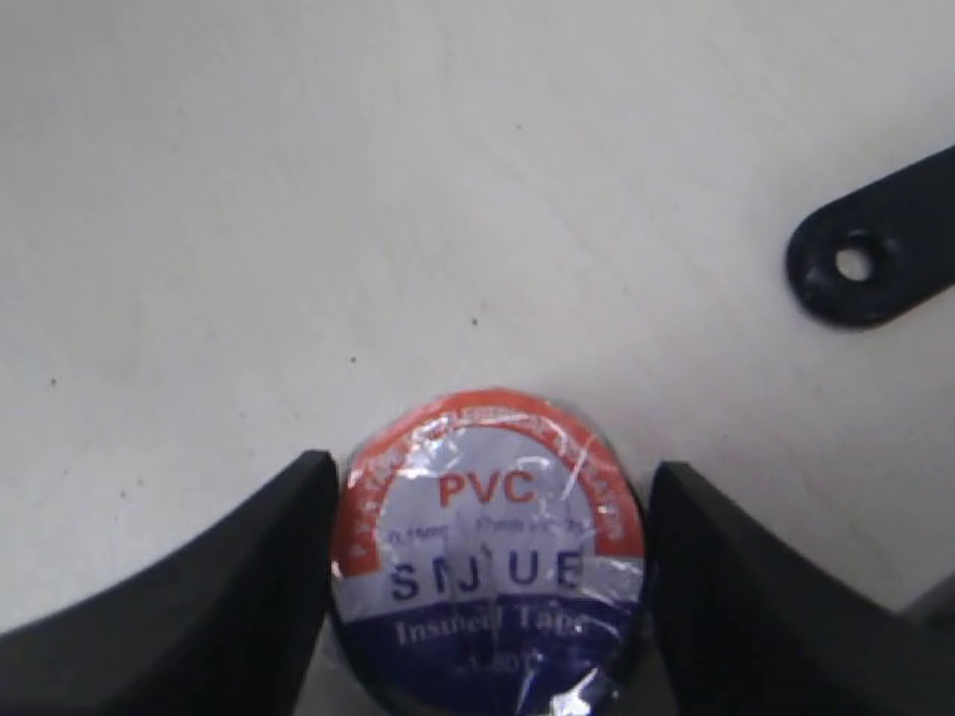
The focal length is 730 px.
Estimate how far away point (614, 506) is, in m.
0.110
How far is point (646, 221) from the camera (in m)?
0.151
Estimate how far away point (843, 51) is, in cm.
16.3
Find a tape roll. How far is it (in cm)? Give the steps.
Pixel: (488, 551)
Edge pixels: (332, 552), (645, 552)
Apparent size = 645 - 332 = 313 px
Physical size ≈ 4.6 cm
Distance = focal length * physical size / apparent size = 730 * 4.6 / 313 = 10.7 cm
